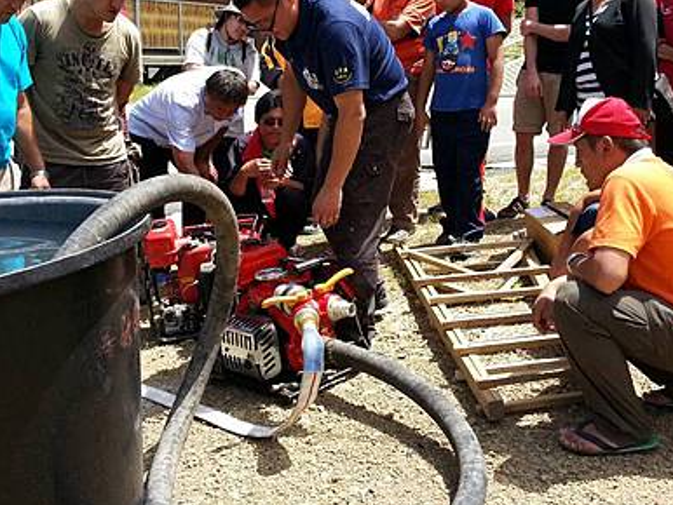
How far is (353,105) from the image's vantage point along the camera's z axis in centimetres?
353

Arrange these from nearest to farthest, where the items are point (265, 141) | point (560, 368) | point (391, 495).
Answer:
point (391, 495) → point (560, 368) → point (265, 141)

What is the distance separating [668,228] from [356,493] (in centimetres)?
137

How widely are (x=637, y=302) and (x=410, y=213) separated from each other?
10.1 ft

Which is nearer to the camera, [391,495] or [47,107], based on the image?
[391,495]

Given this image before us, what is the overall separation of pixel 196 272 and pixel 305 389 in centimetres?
117

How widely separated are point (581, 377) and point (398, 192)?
2.87 metres

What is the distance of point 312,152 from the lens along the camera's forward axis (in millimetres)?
5127

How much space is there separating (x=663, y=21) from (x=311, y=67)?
2.35m

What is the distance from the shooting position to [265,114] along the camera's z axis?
195 inches

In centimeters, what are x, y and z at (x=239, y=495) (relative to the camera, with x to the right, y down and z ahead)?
(-32, 81, 291)

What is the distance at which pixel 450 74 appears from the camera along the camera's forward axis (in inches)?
203

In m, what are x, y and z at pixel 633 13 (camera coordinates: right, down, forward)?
(1.51, -1.21, 4.21)

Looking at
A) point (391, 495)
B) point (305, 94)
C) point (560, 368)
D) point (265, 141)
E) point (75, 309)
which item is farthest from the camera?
point (265, 141)

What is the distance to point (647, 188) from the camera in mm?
2784

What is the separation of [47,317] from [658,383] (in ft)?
7.37

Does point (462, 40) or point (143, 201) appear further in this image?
point (462, 40)

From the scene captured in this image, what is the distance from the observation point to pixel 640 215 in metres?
2.76

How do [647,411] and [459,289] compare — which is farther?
[459,289]

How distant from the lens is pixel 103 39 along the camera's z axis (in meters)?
4.26

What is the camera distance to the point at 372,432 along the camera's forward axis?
10.8 feet

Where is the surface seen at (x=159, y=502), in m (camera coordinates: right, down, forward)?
(-0.53, 0.75, 2.64)

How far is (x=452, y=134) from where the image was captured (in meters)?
5.24
